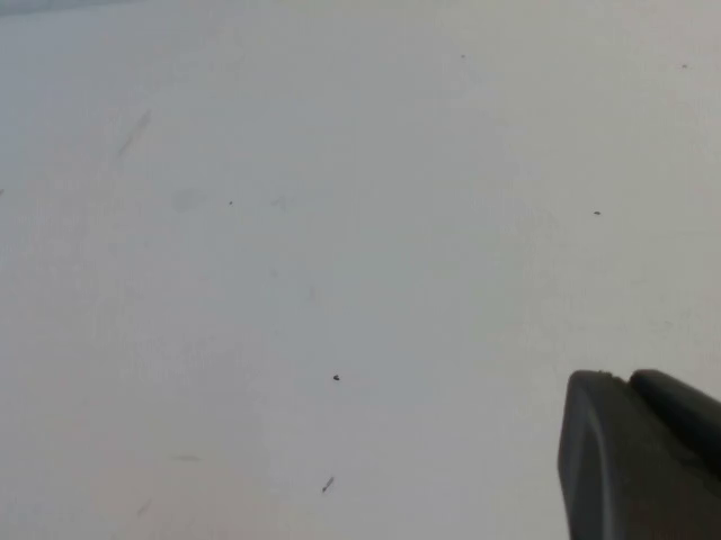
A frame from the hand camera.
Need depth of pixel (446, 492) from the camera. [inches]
10.0in
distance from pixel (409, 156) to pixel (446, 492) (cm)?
19.5cm
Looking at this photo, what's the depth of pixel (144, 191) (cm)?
38.9cm
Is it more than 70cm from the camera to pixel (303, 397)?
Nope
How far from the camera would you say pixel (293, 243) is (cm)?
34.6cm
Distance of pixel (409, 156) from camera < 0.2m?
Nope
